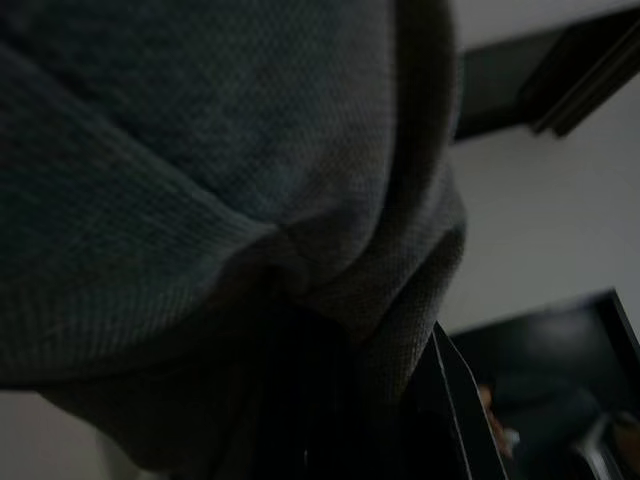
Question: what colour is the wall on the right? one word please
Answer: grey

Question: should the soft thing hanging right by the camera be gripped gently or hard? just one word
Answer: gently

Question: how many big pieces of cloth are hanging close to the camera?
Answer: there's one big piece of cloth close to the camera.

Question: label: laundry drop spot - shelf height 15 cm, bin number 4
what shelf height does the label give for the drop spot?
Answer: 15 cm

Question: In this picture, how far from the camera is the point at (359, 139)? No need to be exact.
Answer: 2 inches

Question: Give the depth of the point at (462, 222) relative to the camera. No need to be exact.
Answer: 3 inches

